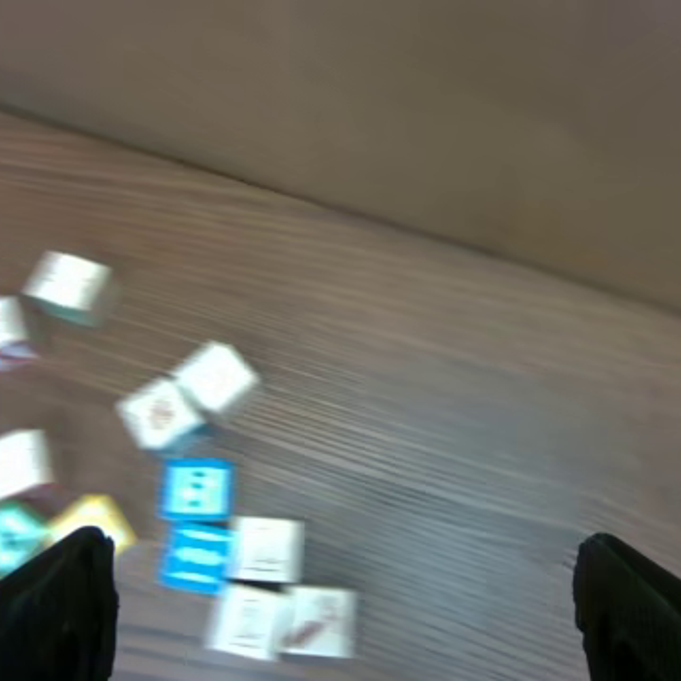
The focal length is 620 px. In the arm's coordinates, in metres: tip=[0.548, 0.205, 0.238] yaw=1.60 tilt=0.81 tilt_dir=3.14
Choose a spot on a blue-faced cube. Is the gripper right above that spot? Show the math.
Blue-faced cube: at (199, 479)
Spot straight below the gripper: (346, 578)
Error right in the picture ~ -0.076 m
Error up in the picture ~ 0.046 m
Picture right, in the arm's axes = (cos(yaw), sin(yaw)) = (cos(1.60), sin(1.60)) = (-0.029, 1.000)
Picture up, in the arm's axes = (-sin(yaw), cos(yaw)) = (-1.000, -0.029)
Move = error right * picture right + error up * picture up = -0.076 * (-0.029, 1.000) + 0.046 * (-1.000, -0.029) = (-0.044, -0.077) m
Target = tip + move = (0.548, 0.205) + (-0.044, -0.077) = (0.504, 0.128) m
Length of the move = sqrt((-0.044)**2 + (-0.077)**2) = 0.089 m
Lined up (within 0.02 m)? 0.089 >= 0.02, so no
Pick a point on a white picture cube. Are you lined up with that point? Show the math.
White picture cube: at (69, 286)
Spot straight below the gripper: (346, 578)
Error right in the picture ~ -0.163 m
Error up in the picture ~ 0.156 m
Picture right, in the arm's axes = (cos(yaw), sin(yaw)) = (cos(1.60), sin(1.60)) = (-0.029, 1.000)
Picture up, in the arm's axes = (-sin(yaw), cos(yaw)) = (-1.000, -0.029)
Move = error right * picture right + error up * picture up = -0.163 * (-0.029, 1.000) + 0.156 * (-1.000, -0.029) = (-0.151, -0.168) m
Target = tip + move = (0.548, 0.205) + (-0.151, -0.168) = (0.397, 0.037) m
Length of the move = sqrt((-0.151)**2 + (-0.168)**2) = 0.226 m
Lined up (within 0.02 m)? 0.226 >= 0.02, so no
